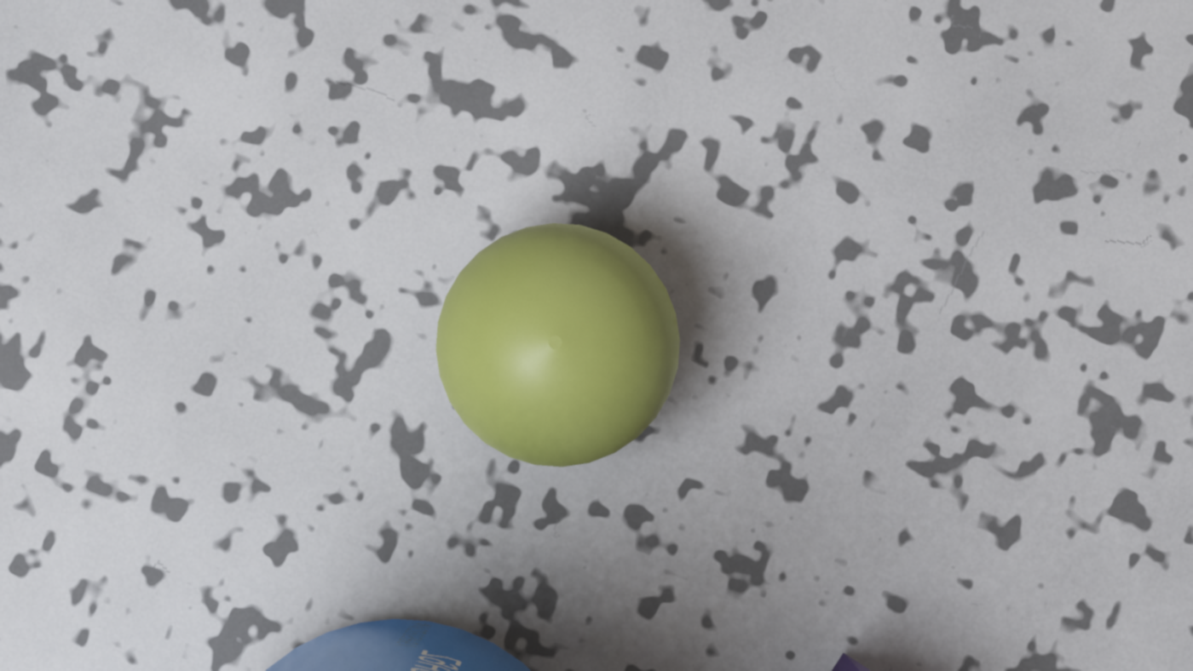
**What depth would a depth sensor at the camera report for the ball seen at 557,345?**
The distance from the camera to the ball seen at 557,345 is 29cm.

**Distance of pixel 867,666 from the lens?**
Looking through the camera, pixel 867,666 is about 33cm away.

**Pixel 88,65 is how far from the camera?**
By my estimate, pixel 88,65 is 34cm from the camera.

